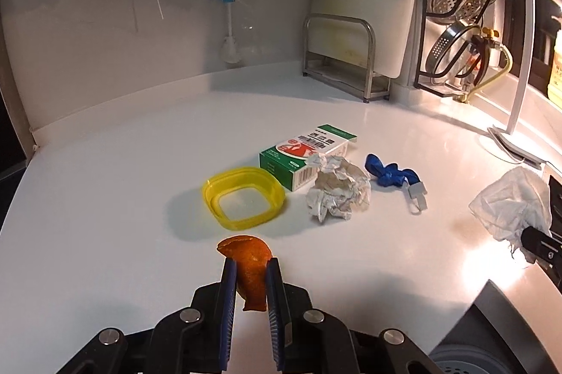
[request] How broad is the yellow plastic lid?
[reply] About 2.8 inches
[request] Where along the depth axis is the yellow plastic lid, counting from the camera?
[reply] About 10.7 inches
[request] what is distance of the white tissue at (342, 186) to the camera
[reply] About 8.7 inches
